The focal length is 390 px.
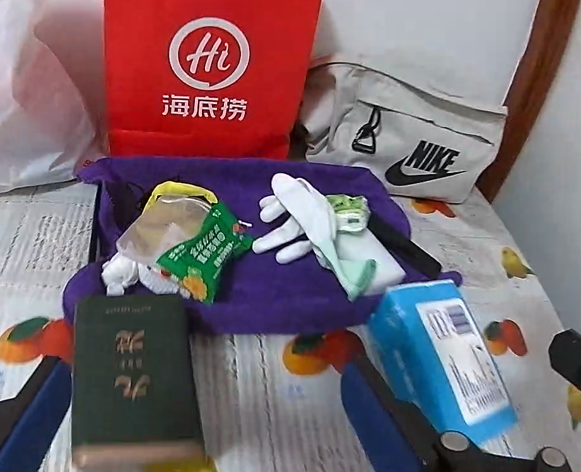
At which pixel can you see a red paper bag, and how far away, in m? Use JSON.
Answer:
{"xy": [211, 53], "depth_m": 0.377}

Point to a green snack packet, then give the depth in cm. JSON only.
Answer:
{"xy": [204, 258], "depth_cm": 32.9}

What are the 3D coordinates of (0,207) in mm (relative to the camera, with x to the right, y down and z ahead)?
(-319, -37, 343)

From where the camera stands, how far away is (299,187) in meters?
0.373

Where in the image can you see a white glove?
(292, 226)

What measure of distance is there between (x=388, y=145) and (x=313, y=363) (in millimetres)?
308

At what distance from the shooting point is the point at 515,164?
71.9cm

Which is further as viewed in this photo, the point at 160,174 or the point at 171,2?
the point at 160,174

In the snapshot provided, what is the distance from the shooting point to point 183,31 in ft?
1.154

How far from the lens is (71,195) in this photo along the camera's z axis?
1.278 feet

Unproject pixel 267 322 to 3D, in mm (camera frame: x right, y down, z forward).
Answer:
(-18, 72, 318)

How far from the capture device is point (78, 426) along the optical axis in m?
0.178

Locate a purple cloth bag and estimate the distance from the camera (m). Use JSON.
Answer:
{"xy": [277, 308], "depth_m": 0.314}

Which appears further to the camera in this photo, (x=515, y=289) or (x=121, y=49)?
(x=515, y=289)

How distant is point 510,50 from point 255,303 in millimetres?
690

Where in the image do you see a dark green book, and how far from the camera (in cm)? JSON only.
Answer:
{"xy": [135, 375], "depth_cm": 21.2}

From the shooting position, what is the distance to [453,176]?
21.86 inches

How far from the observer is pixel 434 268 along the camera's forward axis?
38.8 centimetres

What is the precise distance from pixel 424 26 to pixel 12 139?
60.5cm

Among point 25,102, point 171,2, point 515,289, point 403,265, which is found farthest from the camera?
point 515,289

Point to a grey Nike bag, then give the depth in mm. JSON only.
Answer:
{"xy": [409, 135], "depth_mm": 496}

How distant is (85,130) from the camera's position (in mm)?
399

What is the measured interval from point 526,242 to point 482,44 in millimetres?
389
